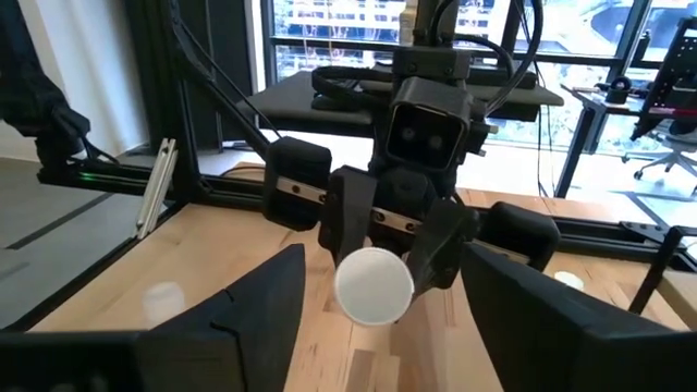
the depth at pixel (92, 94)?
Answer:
about 2584 mm
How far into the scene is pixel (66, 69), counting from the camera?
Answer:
about 2393 mm
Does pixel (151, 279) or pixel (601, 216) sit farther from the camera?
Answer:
pixel (601, 216)
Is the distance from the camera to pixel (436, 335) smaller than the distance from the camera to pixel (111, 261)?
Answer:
yes
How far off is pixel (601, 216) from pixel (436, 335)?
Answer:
about 406 mm
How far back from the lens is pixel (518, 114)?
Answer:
about 806 mm
